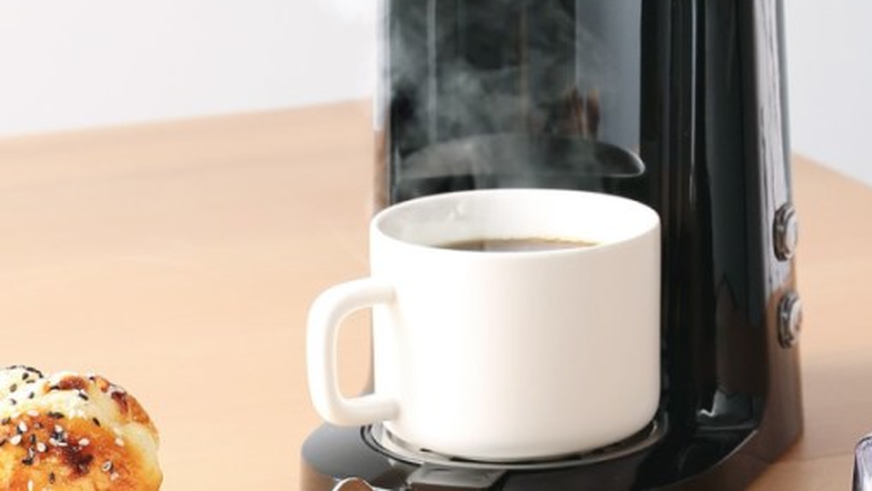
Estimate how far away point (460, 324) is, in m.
1.317
